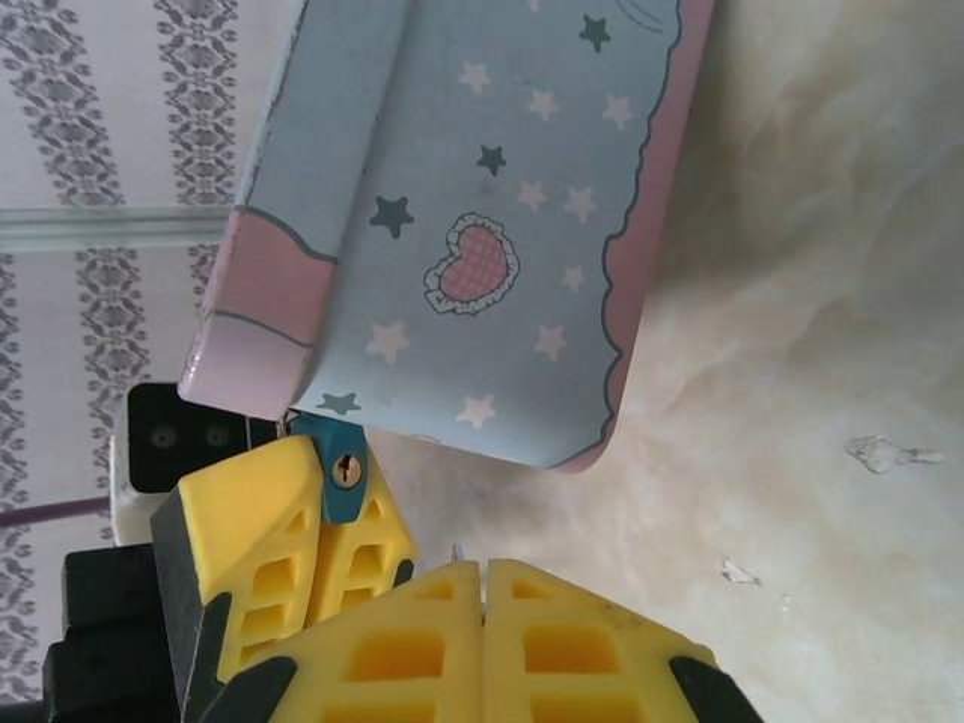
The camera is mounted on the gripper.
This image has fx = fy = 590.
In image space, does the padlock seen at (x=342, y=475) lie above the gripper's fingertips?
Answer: yes
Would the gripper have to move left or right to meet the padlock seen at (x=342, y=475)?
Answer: left
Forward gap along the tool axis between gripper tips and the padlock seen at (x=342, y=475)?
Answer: 4.9 centimetres
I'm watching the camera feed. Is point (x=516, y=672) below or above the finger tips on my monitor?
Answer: below
